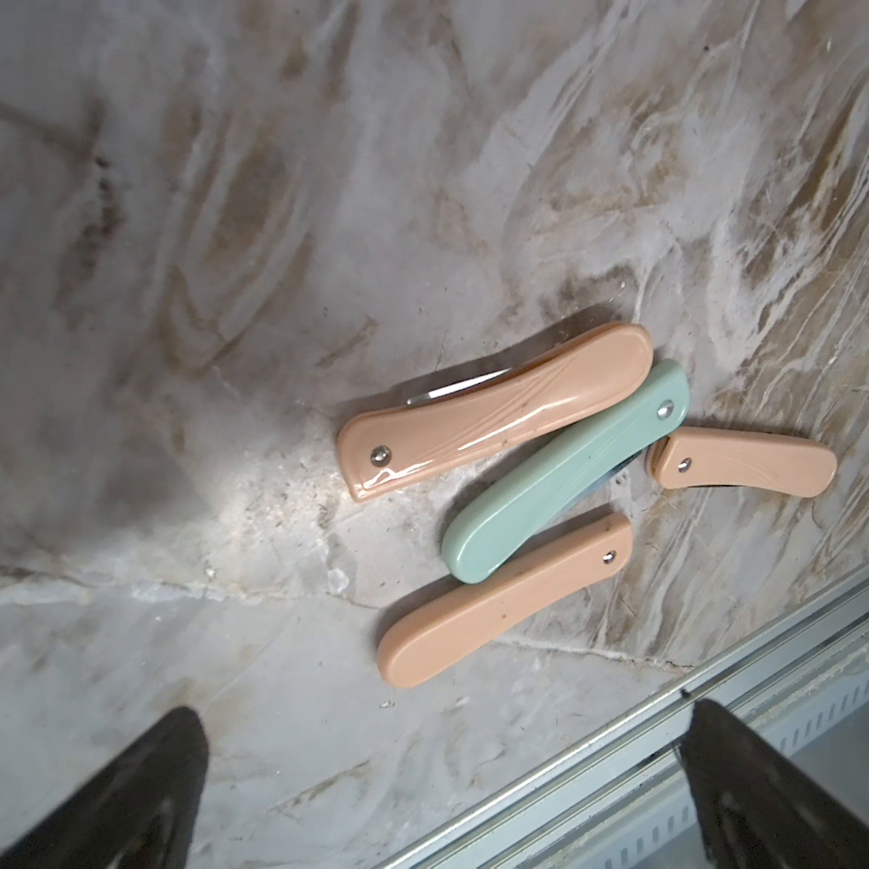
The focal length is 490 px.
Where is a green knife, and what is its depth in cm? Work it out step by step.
Pixel: (566, 468)
Edge pixels: (447, 564), (685, 376)
Size in pixels = sqrt((685 - 447)^2 + (564 - 376)^2) = 303 px
Real size: about 9.6 cm
Depth = focal length * real size / size in pixels = 490 * 9.6 / 303 = 15.5 cm
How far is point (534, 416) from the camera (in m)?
0.141
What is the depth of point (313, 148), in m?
0.108
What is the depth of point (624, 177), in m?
0.136
